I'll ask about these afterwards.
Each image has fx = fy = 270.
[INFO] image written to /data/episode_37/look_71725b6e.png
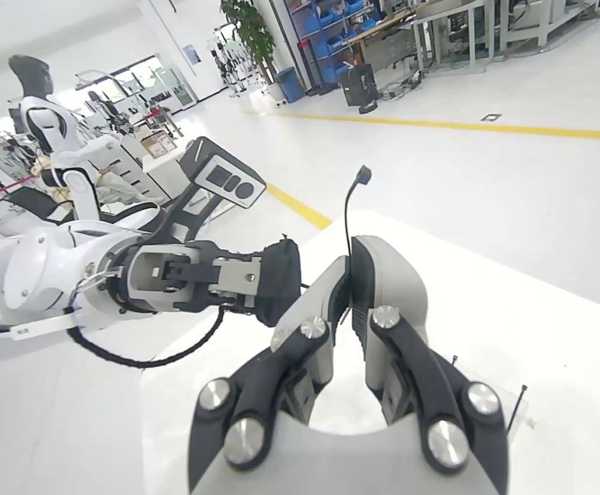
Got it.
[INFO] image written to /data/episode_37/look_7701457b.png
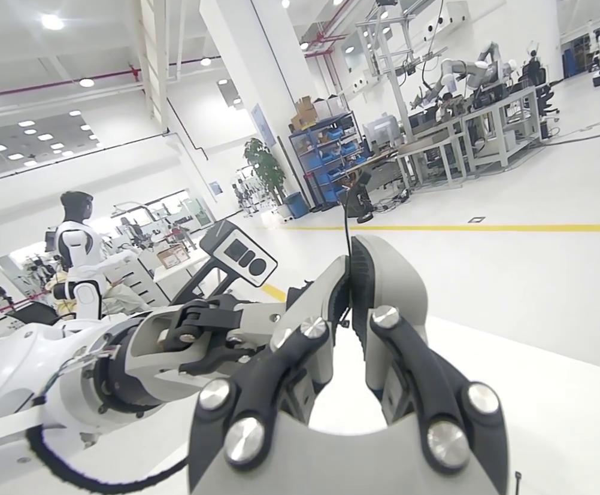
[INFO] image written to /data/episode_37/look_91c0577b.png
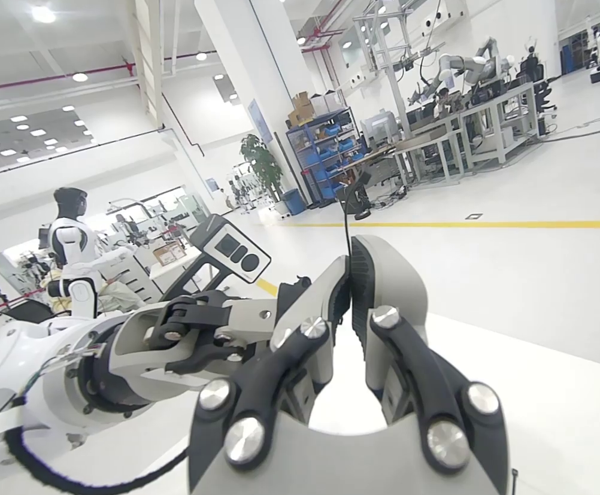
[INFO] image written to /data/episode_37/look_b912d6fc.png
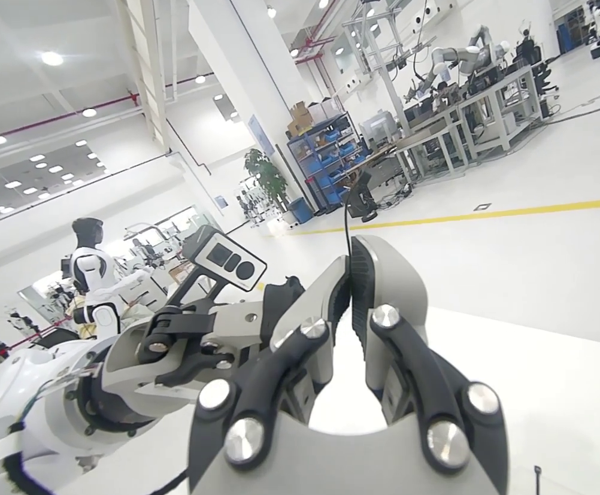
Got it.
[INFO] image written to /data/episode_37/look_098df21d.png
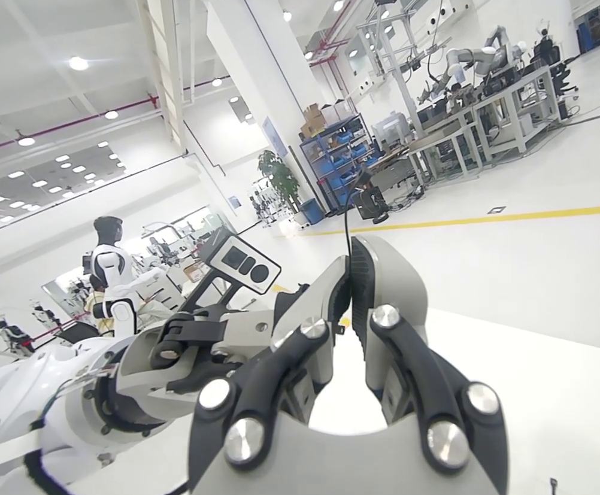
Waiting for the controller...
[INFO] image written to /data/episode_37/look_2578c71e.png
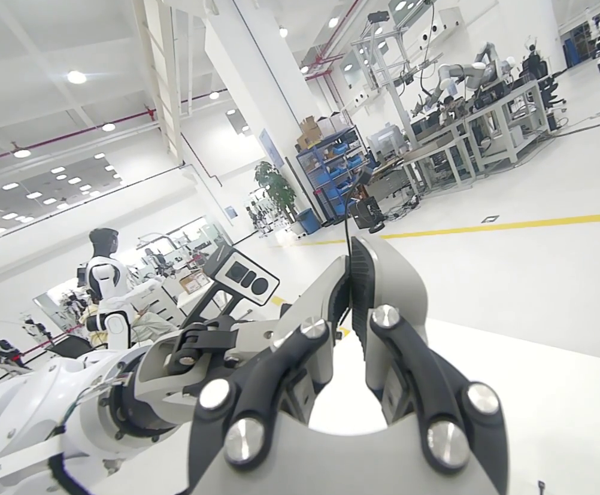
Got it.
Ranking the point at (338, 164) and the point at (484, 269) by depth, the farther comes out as the point at (338, 164).
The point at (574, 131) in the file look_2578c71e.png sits 269 cm from the camera.
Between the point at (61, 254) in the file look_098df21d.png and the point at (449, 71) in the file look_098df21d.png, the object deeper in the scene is the point at (61, 254) in the file look_098df21d.png.
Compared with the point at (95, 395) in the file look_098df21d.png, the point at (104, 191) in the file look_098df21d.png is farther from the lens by 645 cm.
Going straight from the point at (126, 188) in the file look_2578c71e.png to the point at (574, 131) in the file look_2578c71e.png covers 819 cm.
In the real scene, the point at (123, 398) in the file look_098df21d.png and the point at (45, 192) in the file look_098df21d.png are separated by 786 cm, point to point.
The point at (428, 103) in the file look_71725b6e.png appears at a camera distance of 268 cm.
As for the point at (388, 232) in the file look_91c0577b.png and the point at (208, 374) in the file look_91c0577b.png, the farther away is the point at (388, 232) in the file look_91c0577b.png.
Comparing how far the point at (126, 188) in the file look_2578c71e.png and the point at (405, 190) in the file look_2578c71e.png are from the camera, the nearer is the point at (405, 190) in the file look_2578c71e.png.
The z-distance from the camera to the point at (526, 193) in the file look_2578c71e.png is 212 cm.
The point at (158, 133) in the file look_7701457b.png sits 700 cm from the camera.
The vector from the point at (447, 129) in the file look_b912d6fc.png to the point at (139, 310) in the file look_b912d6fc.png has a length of 420 cm.
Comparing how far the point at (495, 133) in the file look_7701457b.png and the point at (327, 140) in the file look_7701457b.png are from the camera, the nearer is the point at (495, 133) in the file look_7701457b.png.
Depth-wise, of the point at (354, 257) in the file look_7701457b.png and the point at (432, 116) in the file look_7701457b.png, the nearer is the point at (354, 257) in the file look_7701457b.png.
